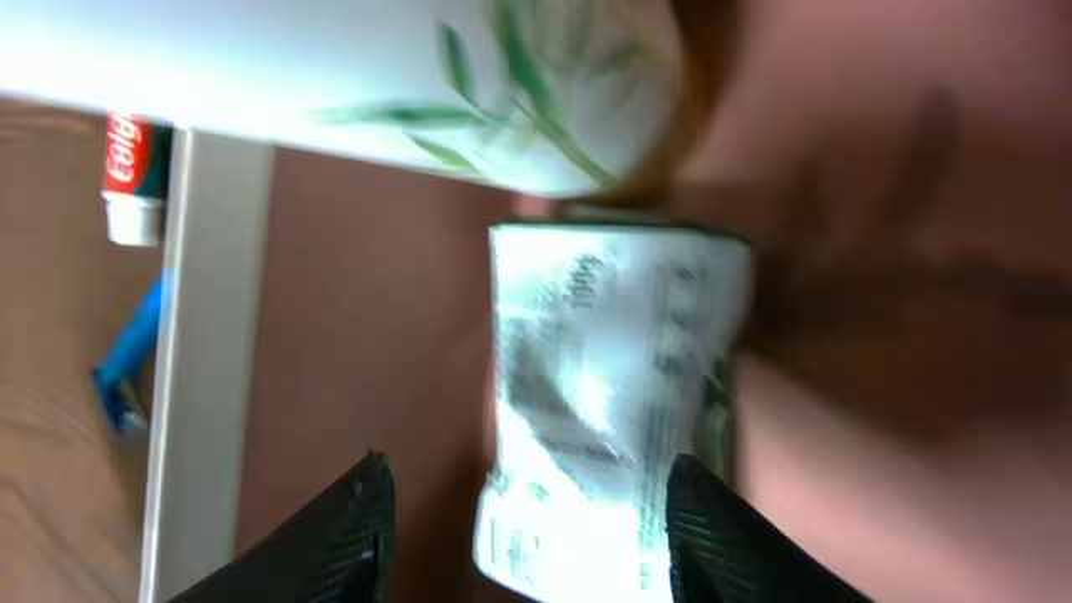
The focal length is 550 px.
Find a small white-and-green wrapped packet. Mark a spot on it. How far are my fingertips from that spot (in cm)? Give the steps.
Where the fingertips would meet: pixel (530, 498), depth ~ 9.5 cm
Small white-and-green wrapped packet: pixel (612, 386), depth ~ 11.0 cm
Forward = object depth - fingertip depth = 11.0 - 9.5 = 1.5 cm
Right of the fingertips ~ 1.7 cm
Down from the fingertips ~ -1.7 cm
Total distance = sqrt(forward**2 + right**2 + down**2) = sqrt(1.5**2 + 1.7**2 + (-1.7)**2) = 2.8 cm
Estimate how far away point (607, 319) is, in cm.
10.9
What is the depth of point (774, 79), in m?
0.120
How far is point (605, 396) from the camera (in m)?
0.110
